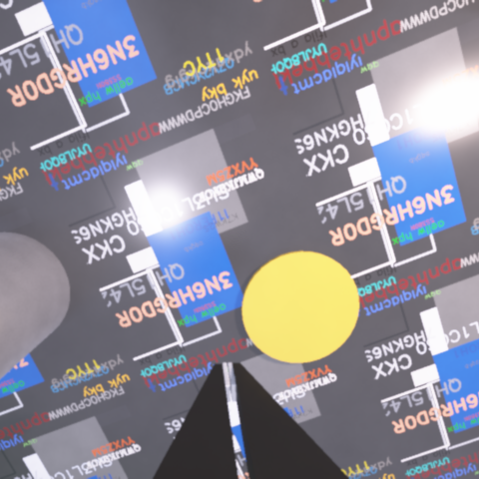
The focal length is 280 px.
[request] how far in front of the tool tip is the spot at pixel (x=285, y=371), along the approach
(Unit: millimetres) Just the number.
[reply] 79
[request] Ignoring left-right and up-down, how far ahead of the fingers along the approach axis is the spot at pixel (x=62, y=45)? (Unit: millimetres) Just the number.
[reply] 78
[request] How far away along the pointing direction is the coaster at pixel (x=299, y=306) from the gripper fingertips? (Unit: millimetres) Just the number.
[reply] 74
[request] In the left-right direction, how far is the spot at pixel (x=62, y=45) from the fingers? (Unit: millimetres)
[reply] 108 to the left
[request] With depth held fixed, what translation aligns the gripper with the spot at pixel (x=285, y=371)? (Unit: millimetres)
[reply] 57 to the right, then 55 down
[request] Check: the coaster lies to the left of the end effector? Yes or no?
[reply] no
